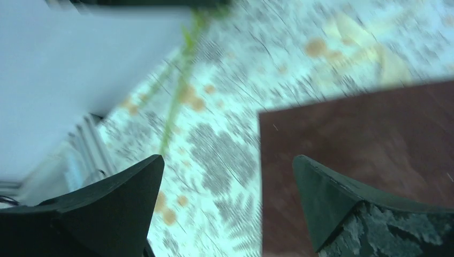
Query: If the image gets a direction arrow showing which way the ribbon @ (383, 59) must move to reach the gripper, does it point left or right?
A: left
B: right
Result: A: left
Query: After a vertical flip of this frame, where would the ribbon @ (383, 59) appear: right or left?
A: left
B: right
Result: B: right
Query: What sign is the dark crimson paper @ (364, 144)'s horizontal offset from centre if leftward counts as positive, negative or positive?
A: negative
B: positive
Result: A: negative
